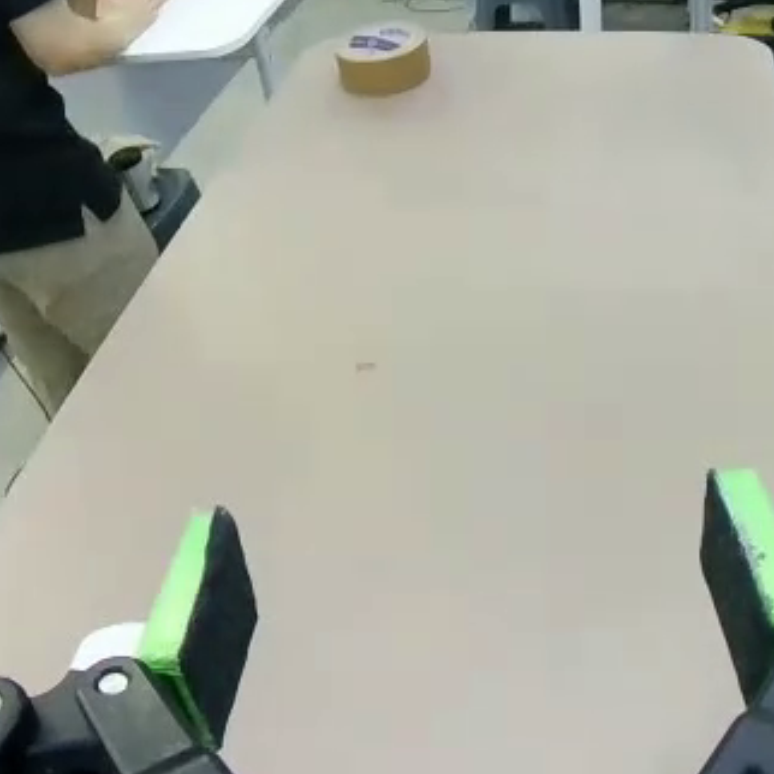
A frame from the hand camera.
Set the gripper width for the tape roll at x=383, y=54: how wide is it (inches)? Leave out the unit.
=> 4
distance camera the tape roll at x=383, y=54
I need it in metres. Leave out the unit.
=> 0.95
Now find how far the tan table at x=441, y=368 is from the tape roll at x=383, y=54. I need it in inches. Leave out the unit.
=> 17
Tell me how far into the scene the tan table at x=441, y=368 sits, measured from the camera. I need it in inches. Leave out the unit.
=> 25
